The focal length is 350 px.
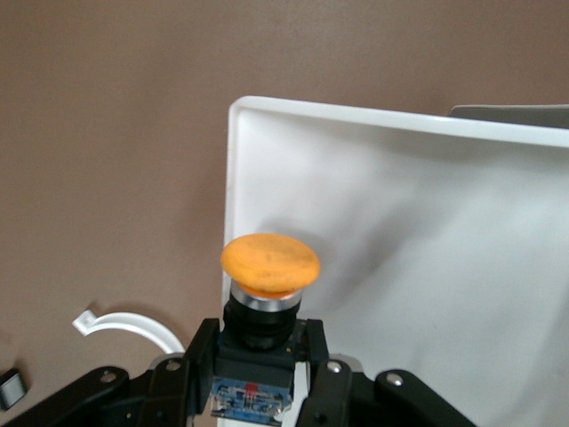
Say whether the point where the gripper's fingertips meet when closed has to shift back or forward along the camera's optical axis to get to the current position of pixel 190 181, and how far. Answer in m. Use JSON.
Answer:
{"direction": "forward", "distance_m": 0.235}

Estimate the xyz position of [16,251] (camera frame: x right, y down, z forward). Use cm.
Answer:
(-35.8, 4.8, 45.1)

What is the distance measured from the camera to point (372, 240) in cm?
16.8

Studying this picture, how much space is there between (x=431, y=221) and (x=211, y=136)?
280 mm

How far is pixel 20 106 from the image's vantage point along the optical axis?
385 mm

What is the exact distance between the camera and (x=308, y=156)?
150 mm

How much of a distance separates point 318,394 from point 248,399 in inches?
2.16

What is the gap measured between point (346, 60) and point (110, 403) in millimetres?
339

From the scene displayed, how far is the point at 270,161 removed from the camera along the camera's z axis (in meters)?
0.153

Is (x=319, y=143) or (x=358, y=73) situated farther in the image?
(x=358, y=73)

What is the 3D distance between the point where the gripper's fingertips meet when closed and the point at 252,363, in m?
0.025

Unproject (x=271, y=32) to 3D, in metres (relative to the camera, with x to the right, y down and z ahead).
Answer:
(-0.015, -0.181, 0.340)

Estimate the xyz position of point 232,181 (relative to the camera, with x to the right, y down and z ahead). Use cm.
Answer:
(-2.4, -1.5, 15.6)

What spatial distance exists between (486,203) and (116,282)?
44.6 cm

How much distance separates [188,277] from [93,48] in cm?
28.0

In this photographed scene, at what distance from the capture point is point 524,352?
17.2 cm

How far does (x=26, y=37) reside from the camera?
0.360 m

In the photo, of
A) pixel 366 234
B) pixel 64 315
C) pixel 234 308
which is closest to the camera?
pixel 234 308

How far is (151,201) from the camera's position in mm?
411

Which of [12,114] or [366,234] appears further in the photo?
[12,114]

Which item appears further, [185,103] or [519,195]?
[185,103]

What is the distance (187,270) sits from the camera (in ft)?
1.440

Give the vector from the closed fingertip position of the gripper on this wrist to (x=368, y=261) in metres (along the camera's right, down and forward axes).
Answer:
(0.052, -0.036, 0.010)

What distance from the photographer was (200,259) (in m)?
0.432

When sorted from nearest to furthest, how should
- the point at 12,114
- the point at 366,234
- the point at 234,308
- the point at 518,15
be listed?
the point at 234,308 → the point at 366,234 → the point at 518,15 → the point at 12,114

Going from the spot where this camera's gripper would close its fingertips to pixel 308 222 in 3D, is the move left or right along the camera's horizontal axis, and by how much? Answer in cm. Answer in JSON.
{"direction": "right", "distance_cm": 2.1}

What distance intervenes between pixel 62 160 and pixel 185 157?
150mm
